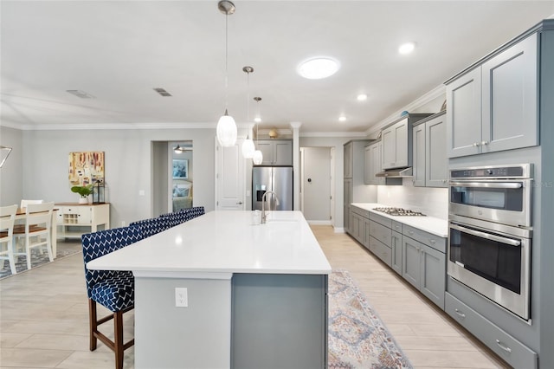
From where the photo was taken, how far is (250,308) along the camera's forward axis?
4.40 feet

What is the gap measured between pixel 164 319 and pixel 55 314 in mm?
1926

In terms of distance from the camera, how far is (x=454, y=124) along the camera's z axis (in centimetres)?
214

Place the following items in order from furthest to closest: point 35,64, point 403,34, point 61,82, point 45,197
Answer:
point 45,197 → point 61,82 → point 35,64 → point 403,34

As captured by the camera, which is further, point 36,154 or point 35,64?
point 36,154

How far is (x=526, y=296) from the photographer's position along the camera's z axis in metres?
1.47

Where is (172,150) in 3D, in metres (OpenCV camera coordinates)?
(-2.81, -0.92, 6.51)

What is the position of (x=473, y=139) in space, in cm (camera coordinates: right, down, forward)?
(154, -35, 190)

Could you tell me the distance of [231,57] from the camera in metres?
2.49

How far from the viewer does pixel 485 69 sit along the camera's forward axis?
5.86 feet

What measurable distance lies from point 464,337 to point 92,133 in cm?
725

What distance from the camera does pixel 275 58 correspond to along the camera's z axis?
2494 mm

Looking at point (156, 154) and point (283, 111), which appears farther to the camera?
point (156, 154)

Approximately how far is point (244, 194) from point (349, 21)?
380 centimetres

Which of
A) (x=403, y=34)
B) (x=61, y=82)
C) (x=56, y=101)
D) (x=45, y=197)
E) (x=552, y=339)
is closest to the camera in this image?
(x=552, y=339)

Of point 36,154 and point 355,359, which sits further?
point 36,154

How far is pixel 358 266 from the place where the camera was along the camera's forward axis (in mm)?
3729

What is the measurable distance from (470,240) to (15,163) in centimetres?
817

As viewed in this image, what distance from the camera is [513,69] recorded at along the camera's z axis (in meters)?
1.57

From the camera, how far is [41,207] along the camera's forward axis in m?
3.70

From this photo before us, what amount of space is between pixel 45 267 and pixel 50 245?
1.70ft

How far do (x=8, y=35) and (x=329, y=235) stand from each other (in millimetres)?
5850

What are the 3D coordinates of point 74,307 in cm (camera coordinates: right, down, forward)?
(-209, 127, 249)
